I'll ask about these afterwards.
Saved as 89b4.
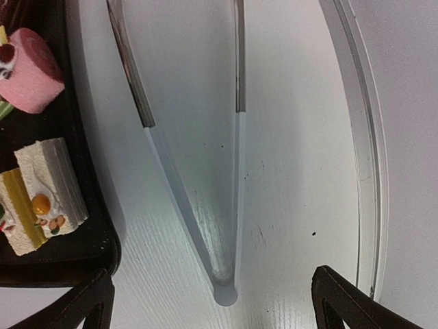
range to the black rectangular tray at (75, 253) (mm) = 171
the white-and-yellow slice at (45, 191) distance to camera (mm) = 125
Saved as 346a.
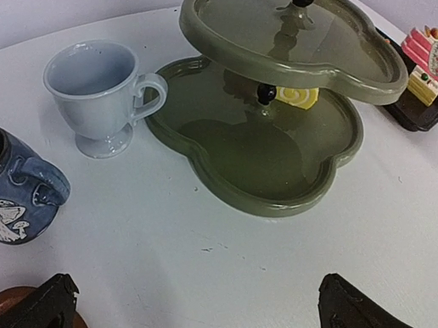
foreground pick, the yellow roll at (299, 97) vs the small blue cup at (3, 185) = small blue cup
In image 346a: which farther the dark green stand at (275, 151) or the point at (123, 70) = dark green stand at (275, 151)
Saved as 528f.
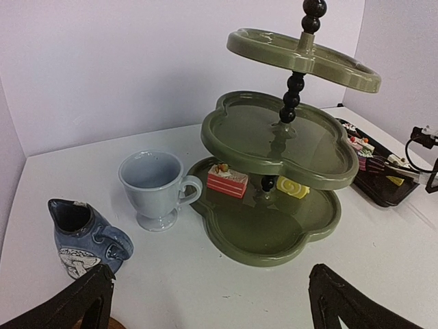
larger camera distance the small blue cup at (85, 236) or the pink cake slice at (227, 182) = pink cake slice
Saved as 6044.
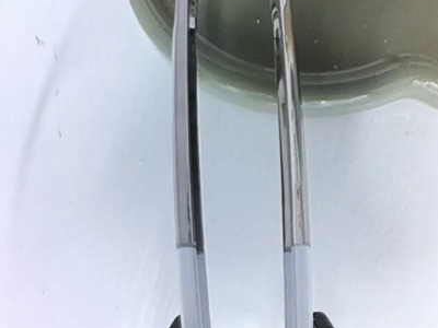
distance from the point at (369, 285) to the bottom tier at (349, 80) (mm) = 82
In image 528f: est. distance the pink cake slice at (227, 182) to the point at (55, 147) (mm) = 433
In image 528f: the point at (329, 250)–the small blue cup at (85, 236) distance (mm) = 339
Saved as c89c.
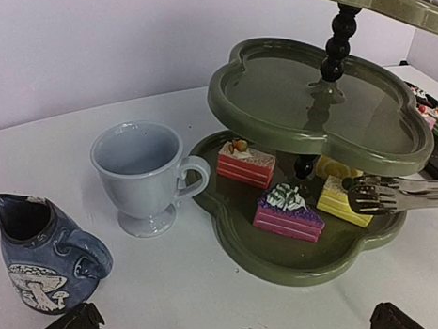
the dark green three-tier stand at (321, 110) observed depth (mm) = 271
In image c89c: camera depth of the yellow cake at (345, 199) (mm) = 333
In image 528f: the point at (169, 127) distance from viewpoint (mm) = 604
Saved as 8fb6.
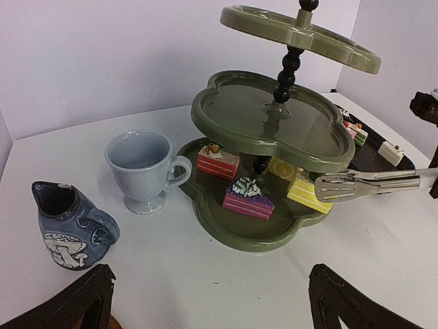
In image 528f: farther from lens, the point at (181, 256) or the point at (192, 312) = point at (181, 256)
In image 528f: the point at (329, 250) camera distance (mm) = 312
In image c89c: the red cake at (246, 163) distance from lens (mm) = 371
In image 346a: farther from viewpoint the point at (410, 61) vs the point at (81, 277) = point at (410, 61)
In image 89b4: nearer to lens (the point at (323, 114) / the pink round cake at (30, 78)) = pink round cake at (30, 78)
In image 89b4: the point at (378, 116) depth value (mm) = 186
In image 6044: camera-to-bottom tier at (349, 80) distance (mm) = 136
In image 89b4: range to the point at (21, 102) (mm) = 118
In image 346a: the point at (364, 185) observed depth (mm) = 317
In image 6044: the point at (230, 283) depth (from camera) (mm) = 149
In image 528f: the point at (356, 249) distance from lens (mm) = 311
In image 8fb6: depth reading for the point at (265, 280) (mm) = 258
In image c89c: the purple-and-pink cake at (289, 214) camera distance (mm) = 316
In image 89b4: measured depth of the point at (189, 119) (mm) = 160
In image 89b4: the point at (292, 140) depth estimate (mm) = 167
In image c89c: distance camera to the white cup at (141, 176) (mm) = 261
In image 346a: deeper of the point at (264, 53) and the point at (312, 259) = point at (312, 259)
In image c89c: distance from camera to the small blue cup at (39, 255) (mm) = 219
